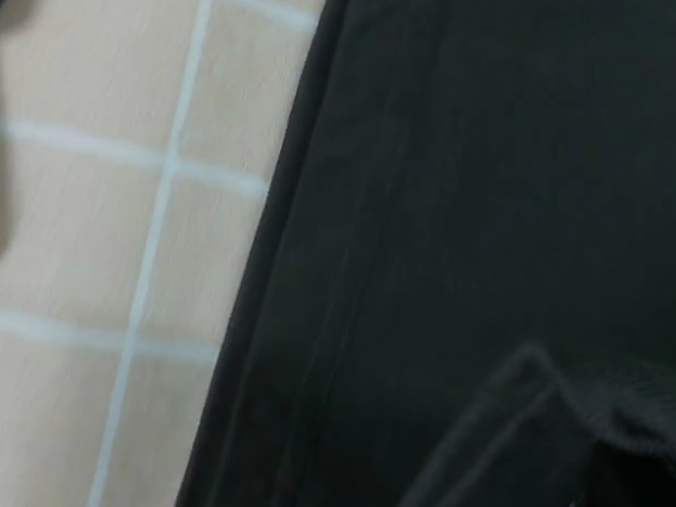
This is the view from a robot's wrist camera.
Measured from the camera, the shirt at (643, 168) is 9.8 inches away.
The camera is separated from the spot at pixel (217, 105) by 8.8 inches.
The camera is separated from the spot at pixel (578, 195) by 9.6 inches.
The distance between the lens and the spot at pixel (395, 140) is 9.2 inches.
